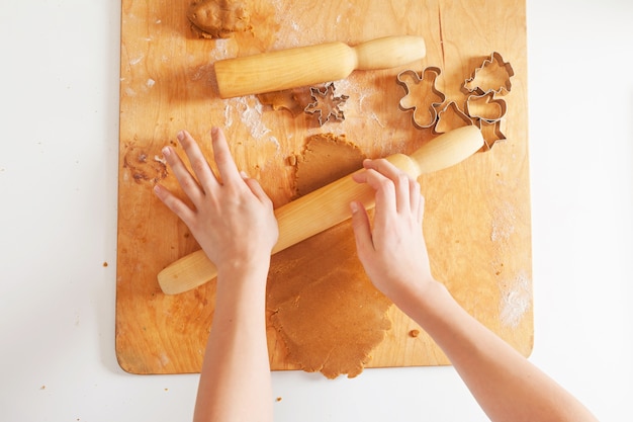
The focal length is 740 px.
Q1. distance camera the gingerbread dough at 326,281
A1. Approximately 93.2 cm

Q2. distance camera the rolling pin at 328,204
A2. Approximately 89.4 cm

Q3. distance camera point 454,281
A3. Approximately 95.4 cm

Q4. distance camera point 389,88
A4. Approximately 95.0 cm

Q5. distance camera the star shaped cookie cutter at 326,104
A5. Approximately 92.6 cm

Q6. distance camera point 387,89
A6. Approximately 95.0 cm

